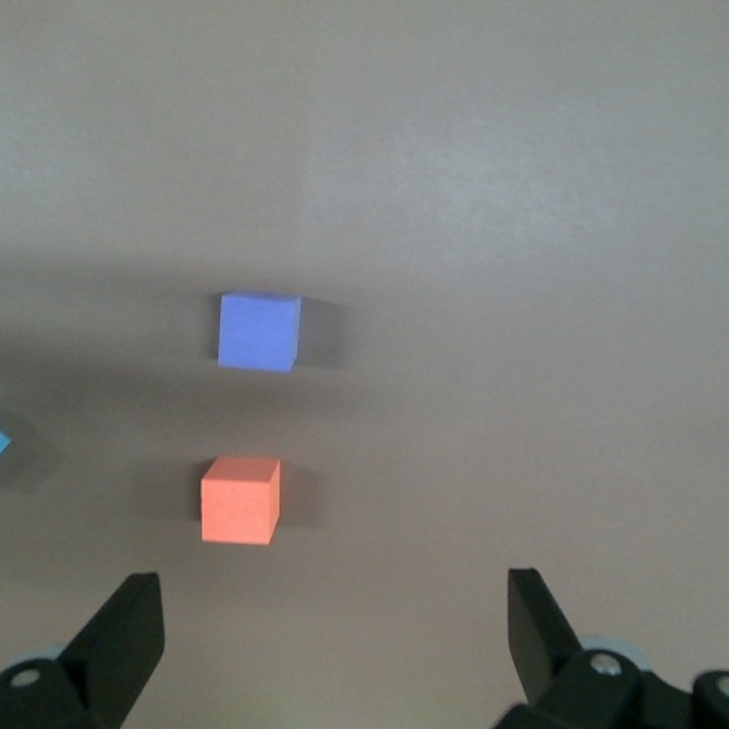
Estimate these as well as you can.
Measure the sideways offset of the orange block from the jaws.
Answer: 10.6cm left
